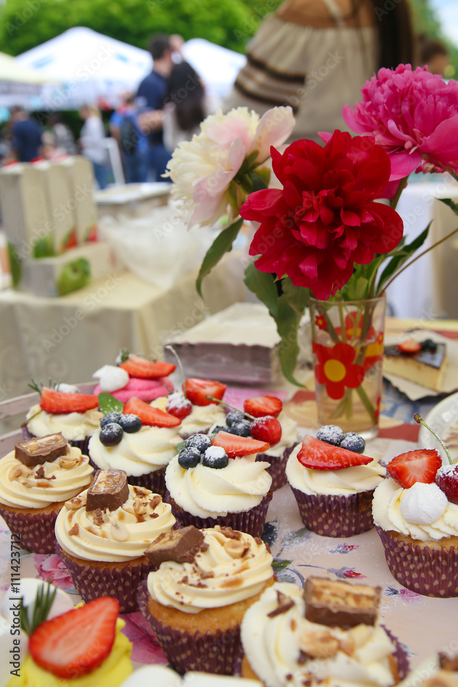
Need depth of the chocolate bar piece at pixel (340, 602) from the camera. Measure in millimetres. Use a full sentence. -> The chocolate bar piece at pixel (340, 602) has a depth from the camera of 448 millimetres.
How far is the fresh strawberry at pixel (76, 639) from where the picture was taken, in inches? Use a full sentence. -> The range from the camera to the fresh strawberry at pixel (76, 639) is 17.9 inches.
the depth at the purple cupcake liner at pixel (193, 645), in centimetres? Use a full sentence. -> The distance from the camera to the purple cupcake liner at pixel (193, 645) is 49.4 centimetres.
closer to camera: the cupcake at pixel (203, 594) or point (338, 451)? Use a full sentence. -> Between the cupcake at pixel (203, 594) and point (338, 451), the one that comes first in depth is the cupcake at pixel (203, 594).
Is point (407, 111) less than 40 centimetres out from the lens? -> no
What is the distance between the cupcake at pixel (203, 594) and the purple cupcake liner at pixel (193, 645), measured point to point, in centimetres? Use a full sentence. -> The distance of the cupcake at pixel (203, 594) from the purple cupcake liner at pixel (193, 645) is about 3.0 centimetres.
